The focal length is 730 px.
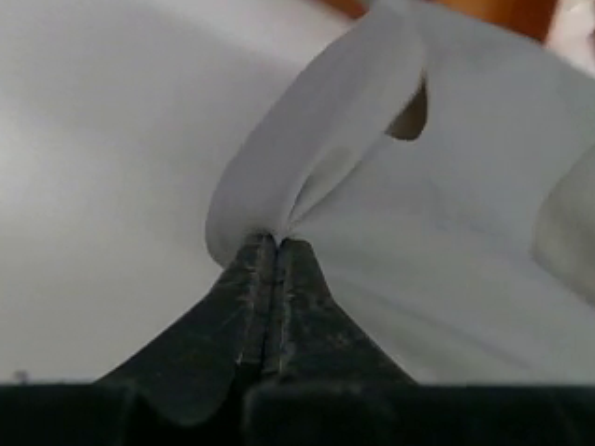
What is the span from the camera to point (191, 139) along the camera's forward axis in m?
0.394

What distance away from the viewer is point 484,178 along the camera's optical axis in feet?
0.968

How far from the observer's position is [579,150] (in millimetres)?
324

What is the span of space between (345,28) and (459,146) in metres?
0.169

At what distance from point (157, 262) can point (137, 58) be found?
0.353 feet

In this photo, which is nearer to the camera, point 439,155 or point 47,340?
point 439,155

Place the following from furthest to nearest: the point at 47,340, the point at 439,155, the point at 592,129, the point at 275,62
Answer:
the point at 275,62 > the point at 47,340 > the point at 592,129 > the point at 439,155

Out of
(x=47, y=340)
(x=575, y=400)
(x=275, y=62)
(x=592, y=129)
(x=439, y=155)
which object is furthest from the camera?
(x=275, y=62)

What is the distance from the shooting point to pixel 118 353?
0.381m

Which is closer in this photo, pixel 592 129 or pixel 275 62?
pixel 592 129

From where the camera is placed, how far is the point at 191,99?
0.393m

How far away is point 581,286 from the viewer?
1.080 ft

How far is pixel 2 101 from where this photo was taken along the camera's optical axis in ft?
1.161

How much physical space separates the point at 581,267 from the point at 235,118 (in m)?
0.195

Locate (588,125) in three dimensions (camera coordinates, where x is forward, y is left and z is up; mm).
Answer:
(325, -131, 44)

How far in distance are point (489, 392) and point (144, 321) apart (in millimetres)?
365

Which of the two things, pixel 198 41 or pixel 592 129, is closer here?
pixel 592 129

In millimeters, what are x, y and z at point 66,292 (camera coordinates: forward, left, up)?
(370, 116, -34)

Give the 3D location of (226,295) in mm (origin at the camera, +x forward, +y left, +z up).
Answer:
(108, 10, -10)

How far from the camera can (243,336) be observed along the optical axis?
9.3 cm

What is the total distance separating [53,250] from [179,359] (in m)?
0.301

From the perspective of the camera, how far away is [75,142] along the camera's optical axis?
36.9 cm

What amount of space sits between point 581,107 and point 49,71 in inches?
10.07
